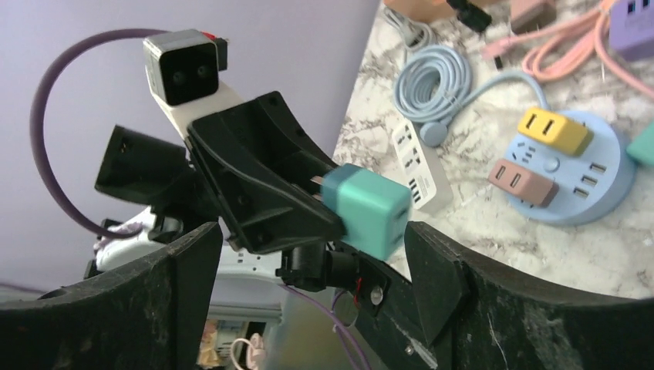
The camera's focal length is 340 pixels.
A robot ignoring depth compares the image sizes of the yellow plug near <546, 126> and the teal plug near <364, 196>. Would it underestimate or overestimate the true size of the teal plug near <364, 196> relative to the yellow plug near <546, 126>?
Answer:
overestimate
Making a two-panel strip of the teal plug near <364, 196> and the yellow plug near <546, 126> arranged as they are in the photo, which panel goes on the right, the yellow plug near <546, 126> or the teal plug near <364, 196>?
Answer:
the yellow plug
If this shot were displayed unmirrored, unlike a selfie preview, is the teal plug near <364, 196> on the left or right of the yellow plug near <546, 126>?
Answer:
left
